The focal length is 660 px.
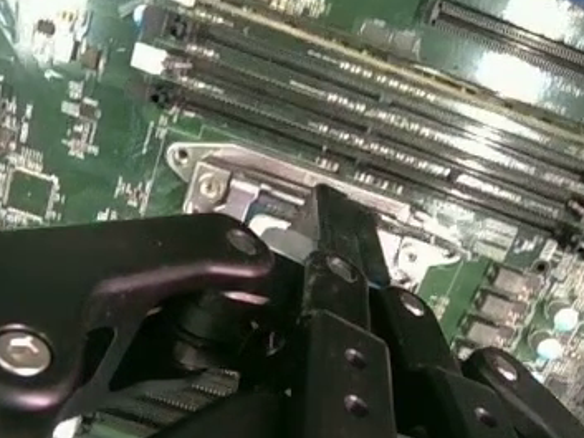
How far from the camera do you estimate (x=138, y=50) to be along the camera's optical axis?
0.623 ft

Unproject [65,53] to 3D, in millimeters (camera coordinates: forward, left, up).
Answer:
(208, 71, 52)

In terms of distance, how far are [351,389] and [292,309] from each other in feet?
0.099

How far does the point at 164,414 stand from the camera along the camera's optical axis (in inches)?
9.51

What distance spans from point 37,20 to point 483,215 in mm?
156

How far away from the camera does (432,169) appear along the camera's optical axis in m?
0.214

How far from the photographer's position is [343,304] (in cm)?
11.3

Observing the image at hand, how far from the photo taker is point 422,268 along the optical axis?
0.223 m

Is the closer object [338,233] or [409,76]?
[338,233]

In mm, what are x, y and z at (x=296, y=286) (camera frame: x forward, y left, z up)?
(121, -1, -13)

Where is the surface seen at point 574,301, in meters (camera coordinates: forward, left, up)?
(0.228, -0.099, -0.029)

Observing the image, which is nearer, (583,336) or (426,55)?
(426,55)

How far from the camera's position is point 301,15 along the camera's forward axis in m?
0.203

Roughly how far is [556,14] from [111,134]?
0.143 metres

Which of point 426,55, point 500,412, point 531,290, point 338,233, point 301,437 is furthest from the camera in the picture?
point 531,290

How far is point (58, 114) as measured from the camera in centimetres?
21.5

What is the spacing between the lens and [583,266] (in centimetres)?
22.4

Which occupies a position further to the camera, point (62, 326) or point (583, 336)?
point (583, 336)

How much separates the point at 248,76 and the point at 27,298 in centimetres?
13.9

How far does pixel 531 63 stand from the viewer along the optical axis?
202 mm

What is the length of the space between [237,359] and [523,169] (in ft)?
0.449

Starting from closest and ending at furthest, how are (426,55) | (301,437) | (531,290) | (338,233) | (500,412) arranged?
(301,437)
(500,412)
(338,233)
(426,55)
(531,290)
